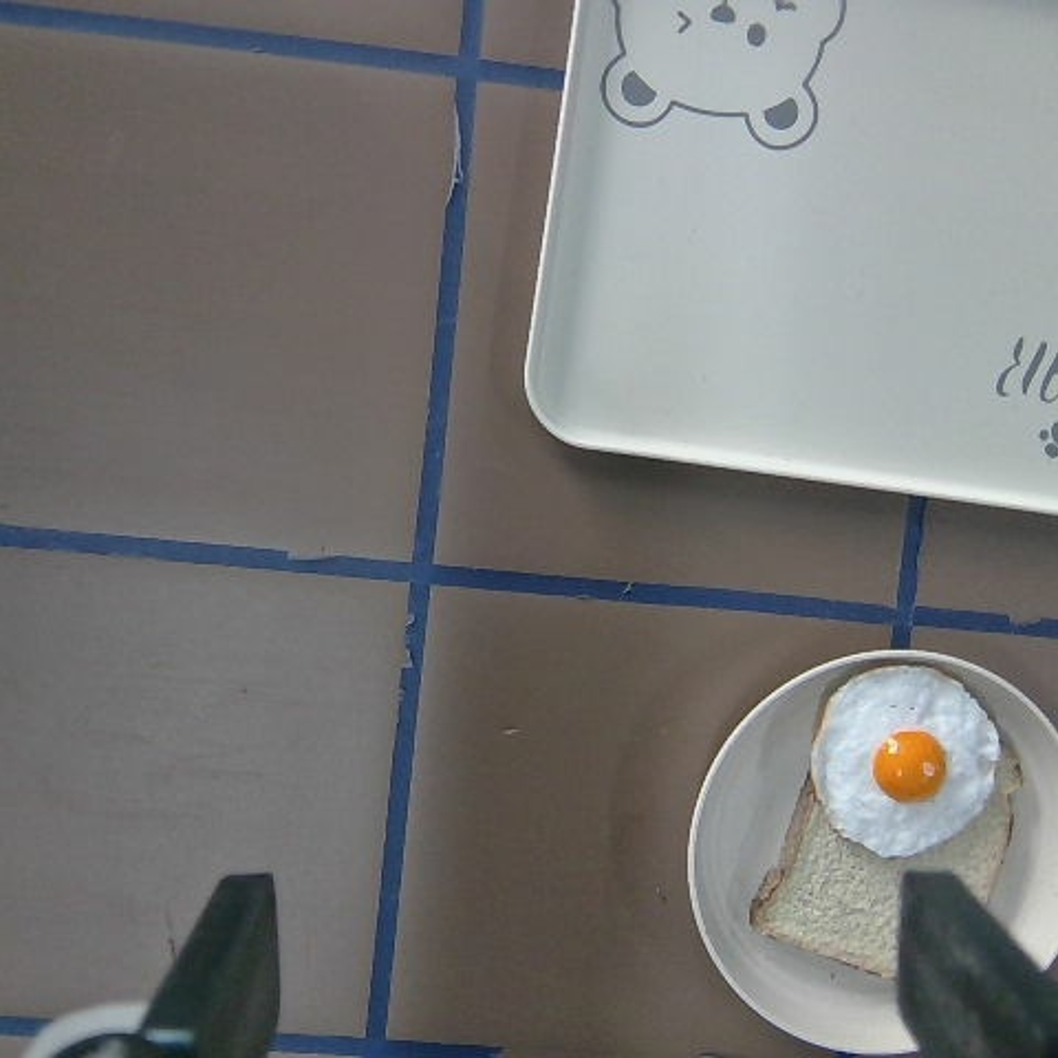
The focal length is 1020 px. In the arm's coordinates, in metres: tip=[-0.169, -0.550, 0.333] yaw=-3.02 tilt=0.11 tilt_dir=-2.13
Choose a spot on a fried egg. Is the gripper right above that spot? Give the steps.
Fried egg: at (907, 743)
Where the gripper would land: (481, 635)
Gap right in the picture ≈ 0.198 m
Gap up in the picture ≈ -0.052 m
Picture right, in the arm's axes = (cos(yaw), sin(yaw)) = (cos(-3.02), sin(-3.02)) = (-0.993, -0.121)
Picture up, in the arm's axes = (-sin(yaw), cos(yaw)) = (0.121, -0.993)
Move = gap right × picture right + gap up × picture up = 0.198 × (-0.993, -0.121) + (-0.052) × (0.121, -0.993) = (-0.203, 0.028) m
Goal = tip + move = (-0.169, -0.550) + (-0.203, 0.028) = (-0.372, -0.522) m
Length of the move = √((-0.203)² + 0.028²) = 0.205 m
Lined up (within 0.02 m)? 0.205 ≥ 0.02, so no
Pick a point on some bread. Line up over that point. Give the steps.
Bread: at (829, 902)
Where the gripper would land: (481, 635)
Gap right in the picture ≈ 0.167 m
Gap up in the picture ≈ -0.133 m
Picture right, in the arm's axes = (cos(yaw), sin(yaw)) = (cos(-3.02), sin(-3.02)) = (-0.993, -0.121)
Picture up, in the arm's axes = (-sin(yaw), cos(yaw)) = (0.121, -0.993)
Move = gap right × picture right + gap up × picture up = 0.167 × (-0.993, -0.121) + (-0.133) × (0.121, -0.993) = (-0.182, 0.112) m
Goal = tip + move = (-0.169, -0.550) + (-0.182, 0.112) = (-0.351, -0.438) m
Length of the move = √((-0.182)² + 0.112²) = 0.214 m
Lined up already (within 0.02 m)? 0.214 ≥ 0.02, so no
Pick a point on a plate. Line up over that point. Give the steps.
Plate: at (838, 1008)
Where the gripper would land: (481, 635)
Gap right in the picture ≈ 0.175 m
Gap up in the picture ≈ -0.191 m
Picture right, in the arm's axes = (cos(yaw), sin(yaw)) = (cos(-3.02), sin(-3.02)) = (-0.993, -0.121)
Picture up, in the arm's axes = (-sin(yaw), cos(yaw)) = (0.121, -0.993)
Move = gap right × picture right + gap up × picture up = 0.175 × (-0.993, -0.121) + (-0.191) × (0.121, -0.993) = (-0.197, 0.168) m
Goal = tip + move = (-0.169, -0.550) + (-0.197, 0.168) = (-0.366, -0.382) m
Length of the move = √((-0.197)² + 0.168²) = 0.259 m
Lined up already (within 0.02 m)? 0.259 ≥ 0.02, so no
